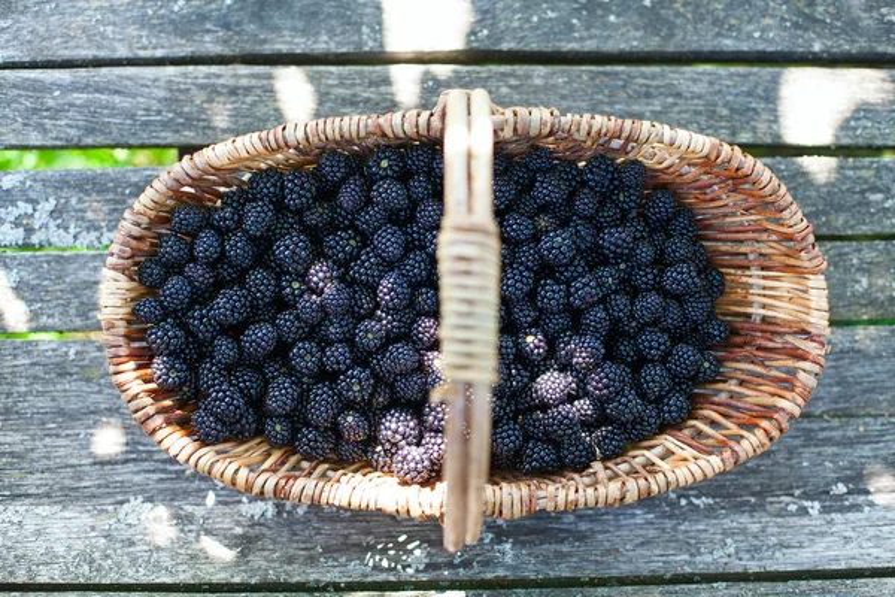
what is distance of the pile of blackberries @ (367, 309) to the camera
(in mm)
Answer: ~609 mm
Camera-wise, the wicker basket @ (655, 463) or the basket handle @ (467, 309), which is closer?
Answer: the basket handle
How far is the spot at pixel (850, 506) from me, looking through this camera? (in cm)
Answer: ~68.7 cm
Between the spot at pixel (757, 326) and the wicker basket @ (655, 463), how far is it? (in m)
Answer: ~0.101 m
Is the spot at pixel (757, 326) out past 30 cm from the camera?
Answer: yep
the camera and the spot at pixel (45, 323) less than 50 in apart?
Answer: yep
